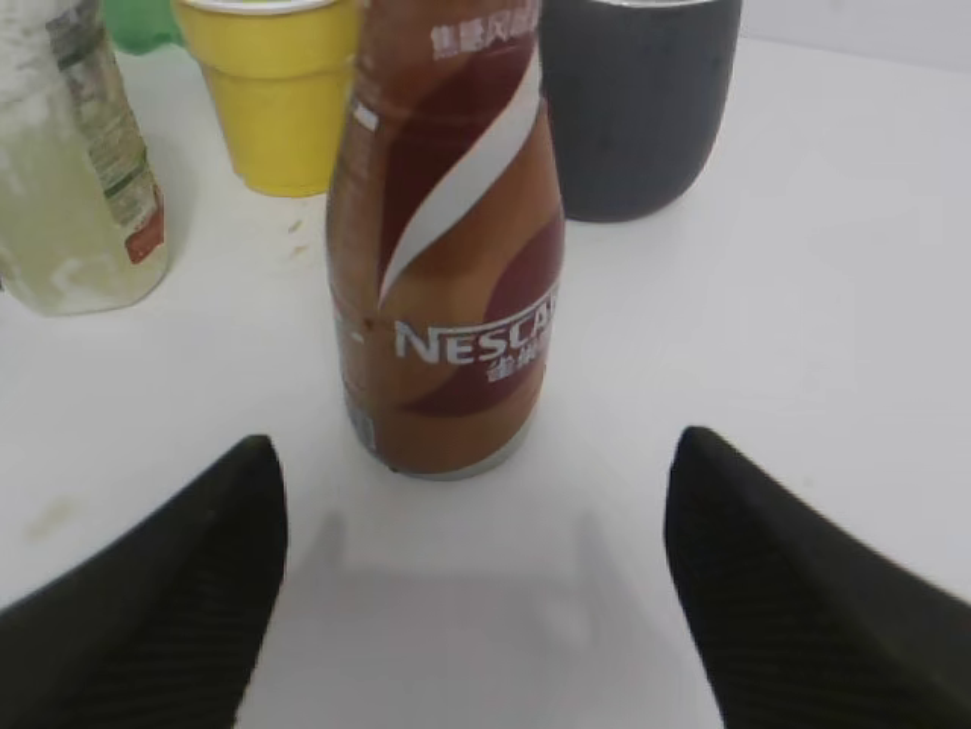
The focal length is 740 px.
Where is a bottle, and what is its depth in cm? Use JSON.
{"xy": [448, 274], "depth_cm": 14.8}
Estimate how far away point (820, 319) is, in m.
0.253
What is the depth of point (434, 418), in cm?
18.0
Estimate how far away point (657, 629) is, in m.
0.181
